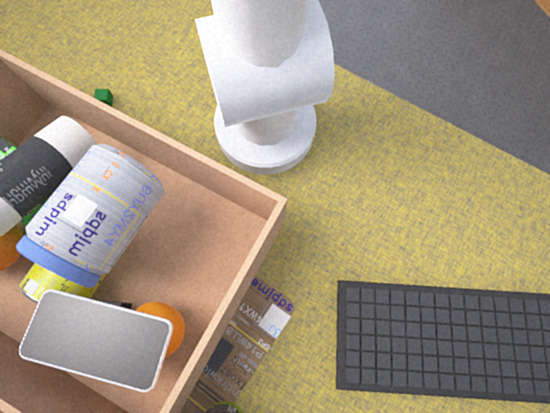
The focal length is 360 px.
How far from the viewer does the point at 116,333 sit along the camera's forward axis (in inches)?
14.67

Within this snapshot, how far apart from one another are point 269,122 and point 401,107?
239mm

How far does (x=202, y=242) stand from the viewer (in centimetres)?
48.3

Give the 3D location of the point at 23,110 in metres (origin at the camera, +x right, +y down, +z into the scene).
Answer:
(-0.352, -0.134, 0.497)

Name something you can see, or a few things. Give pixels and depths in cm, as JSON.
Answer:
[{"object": "jar", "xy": [92, 216], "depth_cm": 33.5}, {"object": "keyboard", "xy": [443, 342], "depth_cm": 44.0}, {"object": "cube", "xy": [104, 96], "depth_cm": 52.2}, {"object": "phone", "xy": [97, 340], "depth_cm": 37.1}]

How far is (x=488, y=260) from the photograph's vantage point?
485 mm

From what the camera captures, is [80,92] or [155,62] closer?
[80,92]

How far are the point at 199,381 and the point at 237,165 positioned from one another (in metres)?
0.286

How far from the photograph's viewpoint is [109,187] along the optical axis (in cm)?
34.3

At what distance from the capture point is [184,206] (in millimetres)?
496

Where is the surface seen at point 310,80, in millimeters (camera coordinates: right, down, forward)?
(35, -125, 353)

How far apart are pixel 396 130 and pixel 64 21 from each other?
0.562 metres

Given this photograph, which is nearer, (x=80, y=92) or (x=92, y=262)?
(x=92, y=262)

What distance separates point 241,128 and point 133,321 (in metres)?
0.265

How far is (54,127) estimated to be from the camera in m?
0.410

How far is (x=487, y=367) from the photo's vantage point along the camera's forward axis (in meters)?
0.432

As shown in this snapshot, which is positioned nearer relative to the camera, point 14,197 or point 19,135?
point 14,197

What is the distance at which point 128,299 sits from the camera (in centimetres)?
46.1
